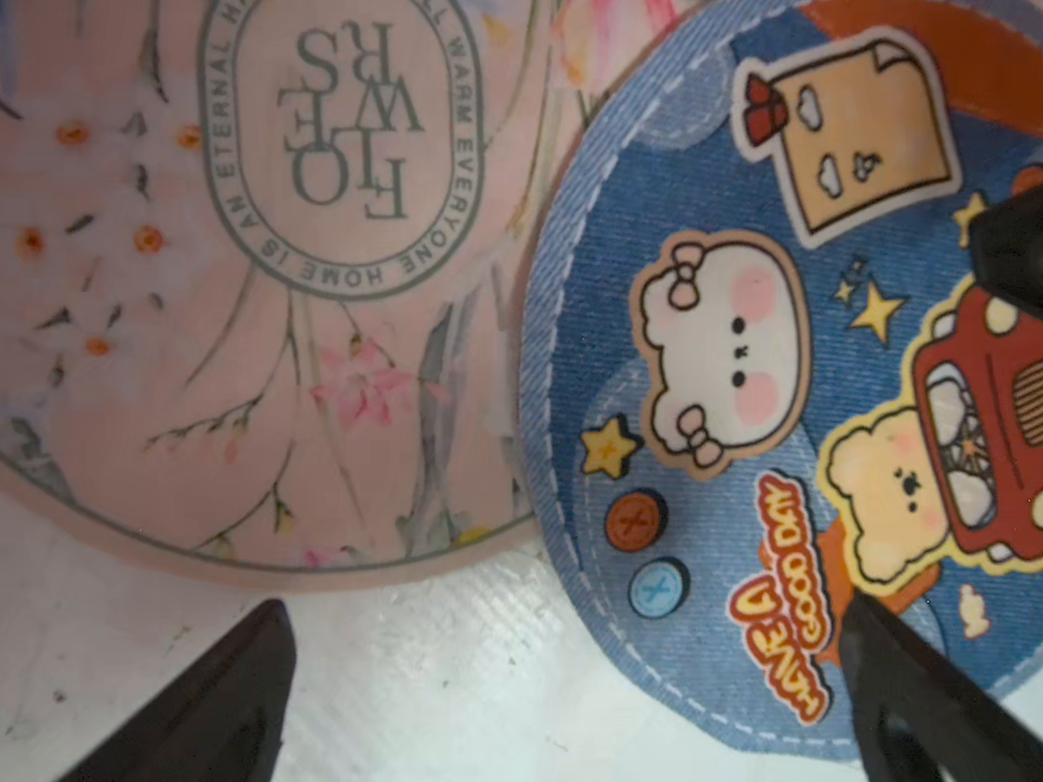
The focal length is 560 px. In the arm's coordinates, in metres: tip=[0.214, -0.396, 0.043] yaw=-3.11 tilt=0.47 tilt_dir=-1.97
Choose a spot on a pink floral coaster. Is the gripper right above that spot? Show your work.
Pink floral coaster: pixel (188, 90)
Spot straight below the gripper: (533, 551)
Gap right in the image ~ -0.065 m
Gap up in the image ~ 0.090 m
Image right, in the arm's axes = (cos(yaw), sin(yaw)) = (cos(-3.11), sin(-3.11)) = (-1.000, -0.032)
Image up, in the arm's axes = (-sin(yaw), cos(yaw)) = (0.032, -1.000)
Move = gap right * image right + gap up * image up = -0.065 * (-1.000, -0.032) + 0.090 * (0.032, -1.000) = (0.068, -0.088) m
New position = tip + move = (0.214, -0.396) + (0.068, -0.088) = (0.282, -0.484) m
Distance to move = sqrt(0.068**2 + (-0.088)**2) = 0.111 m
Lined up (within 0.02 m)? 0.111 >= 0.02, so no
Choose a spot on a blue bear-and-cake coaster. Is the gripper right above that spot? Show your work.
Blue bear-and-cake coaster: pixel (805, 426)
Spot straight below the gripper: (533, 551)
Gap right in the image ~ 0.065 m
Gap up in the image ~ 0.024 m
Image right, in the arm's axes = (cos(yaw), sin(yaw)) = (cos(-3.11), sin(-3.11)) = (-1.000, -0.032)
Image up, in the arm's axes = (-sin(yaw), cos(yaw)) = (0.032, -1.000)
Move = gap right * image right + gap up * image up = 0.065 * (-1.000, -0.032) + 0.024 * (0.032, -1.000) = (-0.064, -0.026) m
New position = tip + move = (0.214, -0.396) + (-0.064, -0.026) = (0.150, -0.422) m
Distance to move = sqrt((-0.064)**2 + (-0.026)**2) = 0.069 m
Lined up (within 0.02 m)? 0.069 >= 0.02, so no
